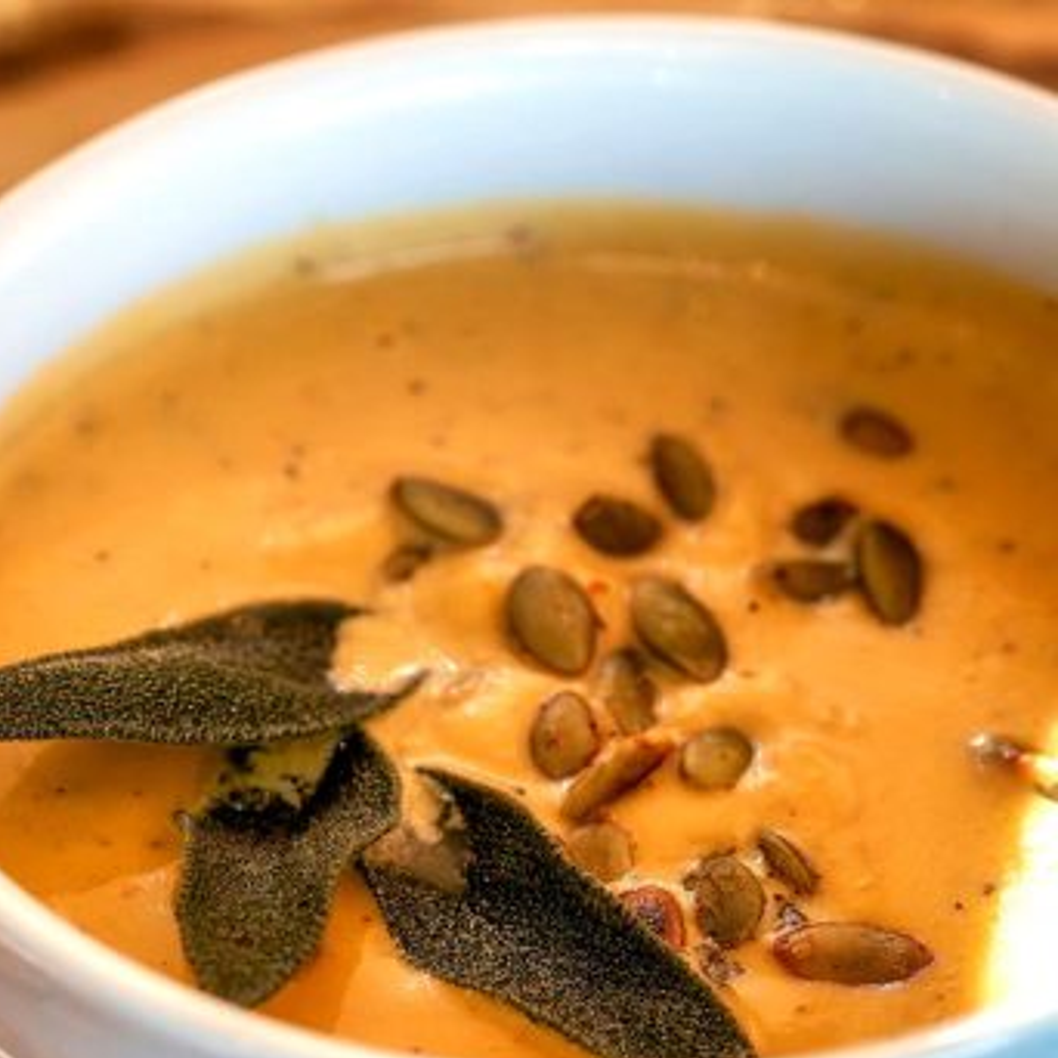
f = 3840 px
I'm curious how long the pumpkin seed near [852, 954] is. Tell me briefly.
The real-world length of the pumpkin seed near [852, 954] comes to approximately 1.3 centimetres.
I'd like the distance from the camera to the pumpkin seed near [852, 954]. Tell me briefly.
The pumpkin seed near [852, 954] is at a depth of 31.9 centimetres.
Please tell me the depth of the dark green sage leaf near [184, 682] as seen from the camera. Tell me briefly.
Looking through the camera, the dark green sage leaf near [184, 682] is about 32.8 centimetres away.
